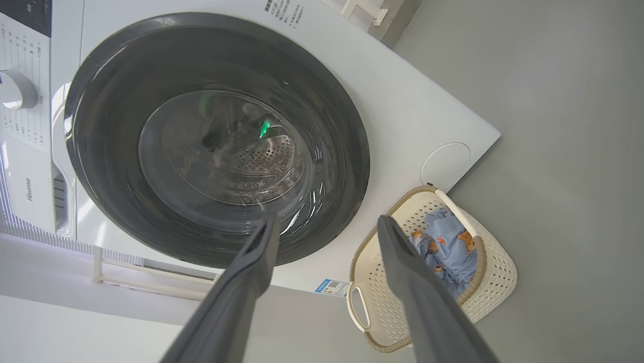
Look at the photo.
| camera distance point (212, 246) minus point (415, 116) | 0.08 m |
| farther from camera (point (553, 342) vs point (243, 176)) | point (243, 176) |
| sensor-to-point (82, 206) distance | 0.42 m |
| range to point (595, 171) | 0.34 m |
